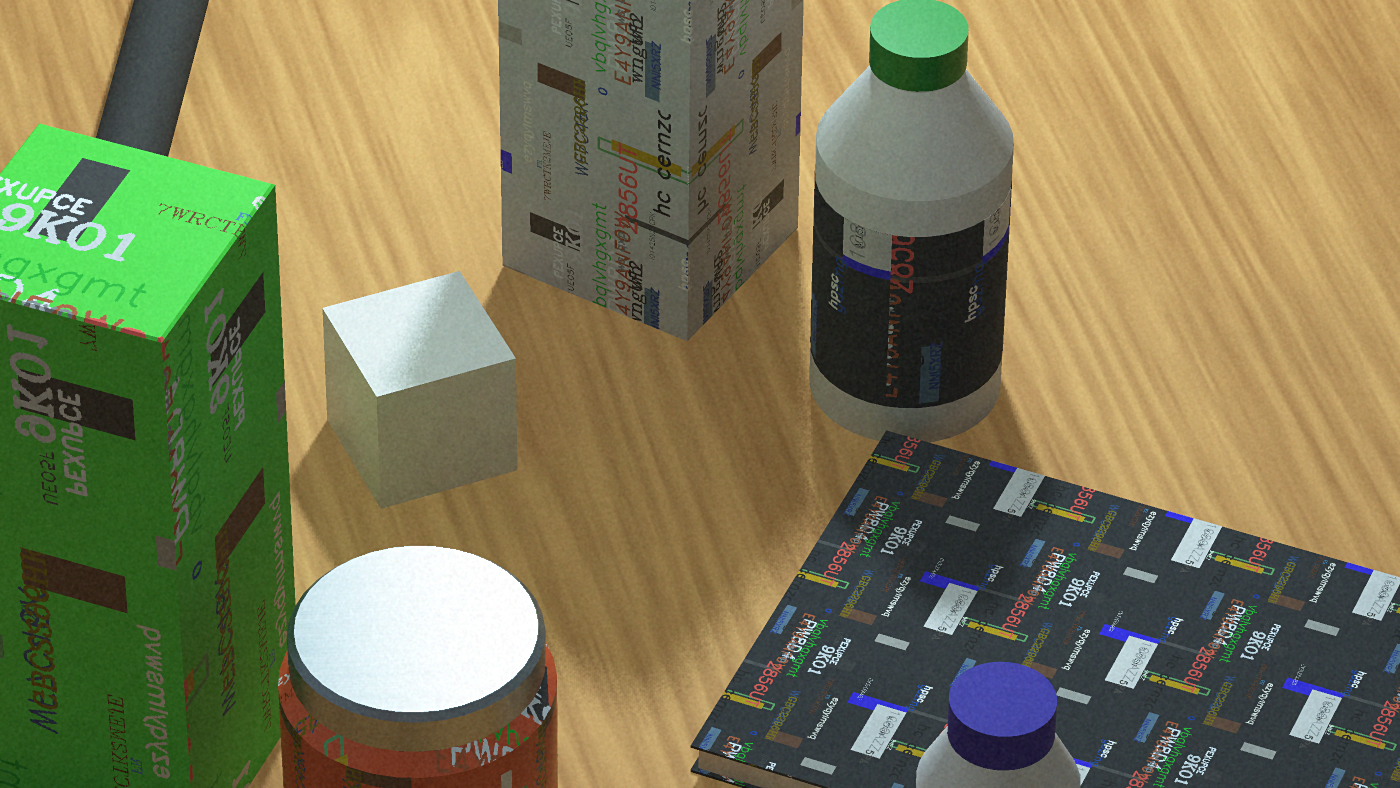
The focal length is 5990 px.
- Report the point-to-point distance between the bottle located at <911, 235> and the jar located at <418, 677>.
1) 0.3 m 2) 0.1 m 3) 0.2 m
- 1
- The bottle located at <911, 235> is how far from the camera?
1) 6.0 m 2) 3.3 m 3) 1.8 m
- 3
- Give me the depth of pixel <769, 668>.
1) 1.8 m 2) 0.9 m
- 1
